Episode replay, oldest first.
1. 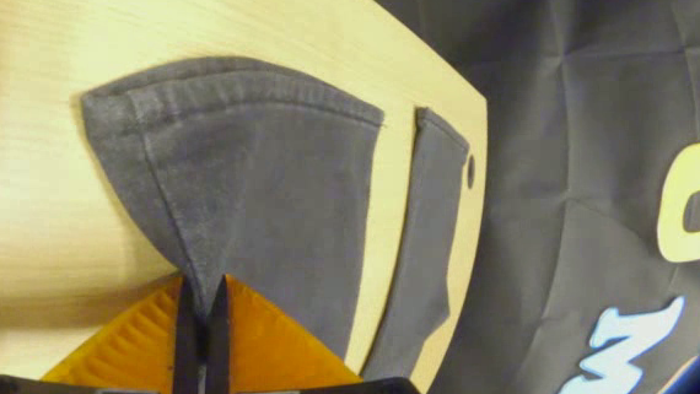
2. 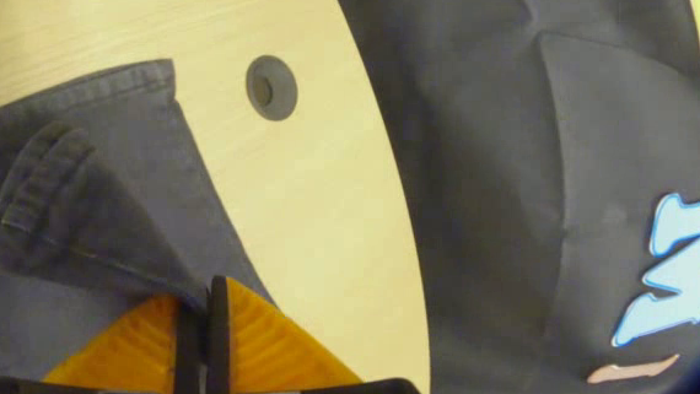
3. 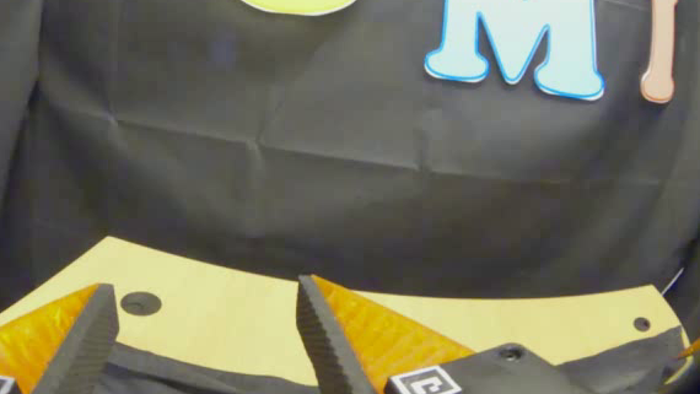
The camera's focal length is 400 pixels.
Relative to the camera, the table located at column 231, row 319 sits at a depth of 576mm.
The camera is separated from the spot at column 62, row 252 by 1020mm.
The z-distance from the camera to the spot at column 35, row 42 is 758mm.
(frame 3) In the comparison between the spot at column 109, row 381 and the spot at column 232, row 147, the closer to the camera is the spot at column 109, row 381.
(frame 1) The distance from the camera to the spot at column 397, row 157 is 411mm.
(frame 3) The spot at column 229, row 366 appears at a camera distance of 482mm.
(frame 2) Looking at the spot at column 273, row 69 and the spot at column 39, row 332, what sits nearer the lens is the spot at column 39, row 332.
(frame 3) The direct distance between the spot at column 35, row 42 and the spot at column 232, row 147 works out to 716mm.
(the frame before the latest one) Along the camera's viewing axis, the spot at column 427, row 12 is 562mm out.
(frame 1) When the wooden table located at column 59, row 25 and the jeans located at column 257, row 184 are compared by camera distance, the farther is the jeans.
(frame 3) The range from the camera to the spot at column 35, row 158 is 882mm.
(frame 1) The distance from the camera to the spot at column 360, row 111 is 314mm.
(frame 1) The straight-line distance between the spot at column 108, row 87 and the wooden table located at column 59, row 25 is 39mm.
